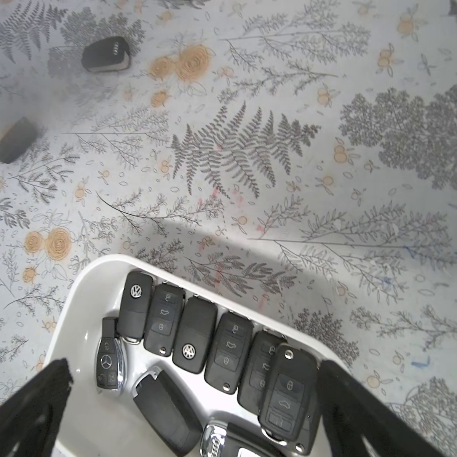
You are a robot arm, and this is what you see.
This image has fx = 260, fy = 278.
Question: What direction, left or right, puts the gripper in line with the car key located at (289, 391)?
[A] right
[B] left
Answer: A

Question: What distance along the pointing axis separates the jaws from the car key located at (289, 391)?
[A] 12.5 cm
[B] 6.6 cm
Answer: B

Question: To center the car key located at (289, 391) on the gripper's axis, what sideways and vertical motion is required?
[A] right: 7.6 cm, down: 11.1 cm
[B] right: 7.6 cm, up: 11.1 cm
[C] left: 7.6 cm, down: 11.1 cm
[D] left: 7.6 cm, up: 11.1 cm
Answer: A

